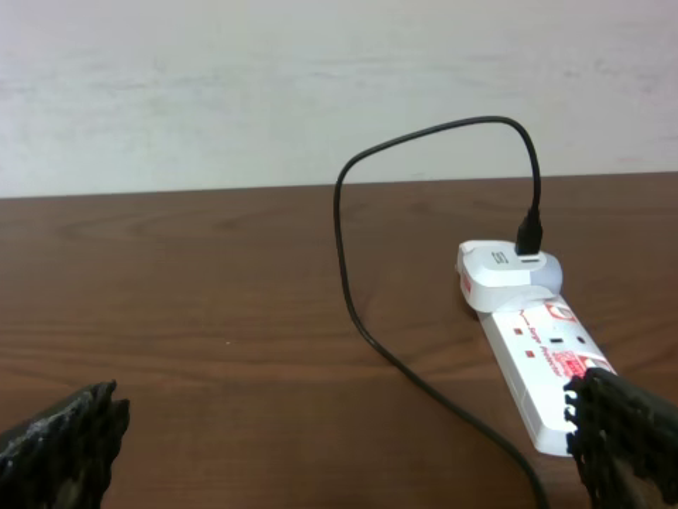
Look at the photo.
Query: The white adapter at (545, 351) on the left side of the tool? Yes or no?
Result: no
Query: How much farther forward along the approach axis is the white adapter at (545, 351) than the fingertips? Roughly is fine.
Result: 7 in
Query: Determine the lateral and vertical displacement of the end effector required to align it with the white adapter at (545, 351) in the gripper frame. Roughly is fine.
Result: right: 5 in, down: 4 in
